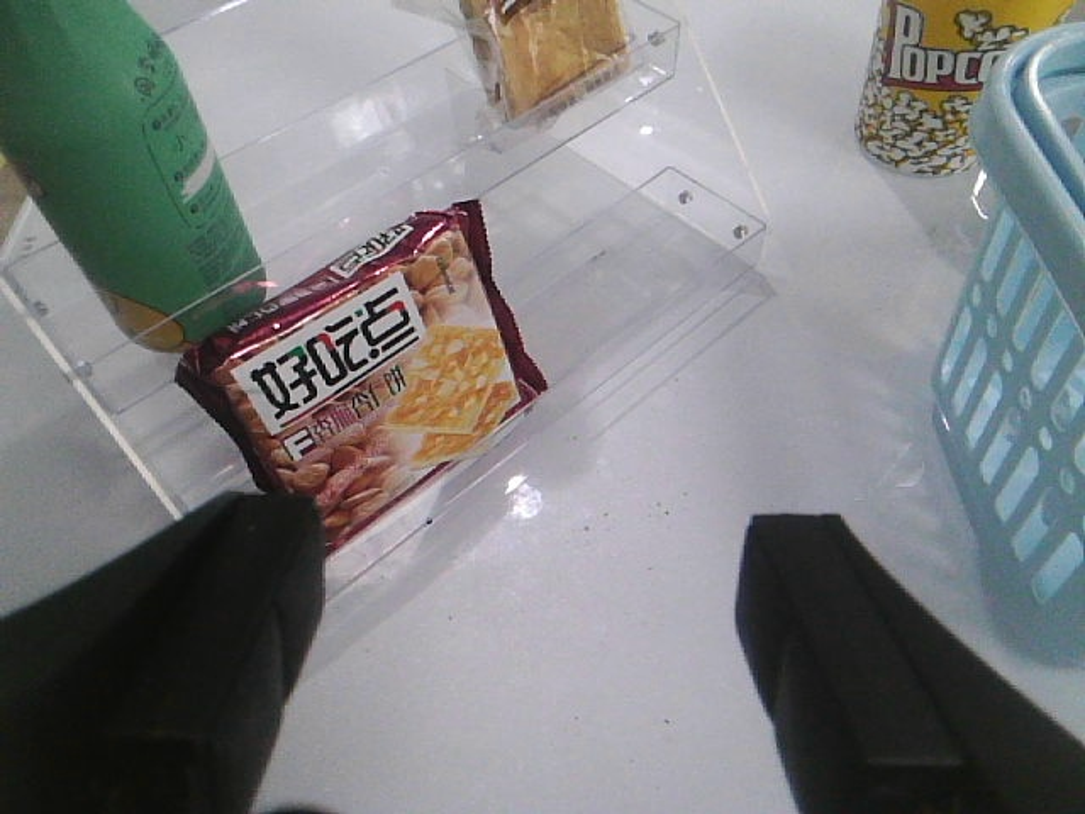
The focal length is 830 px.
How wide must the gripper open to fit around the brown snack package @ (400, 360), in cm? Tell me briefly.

In reality, the brown snack package @ (400, 360) is 13.6 centimeters wide.

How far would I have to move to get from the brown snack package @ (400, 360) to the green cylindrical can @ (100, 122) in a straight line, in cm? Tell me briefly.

Straight-line distance, the brown snack package @ (400, 360) to the green cylindrical can @ (100, 122): 14.5 centimeters.

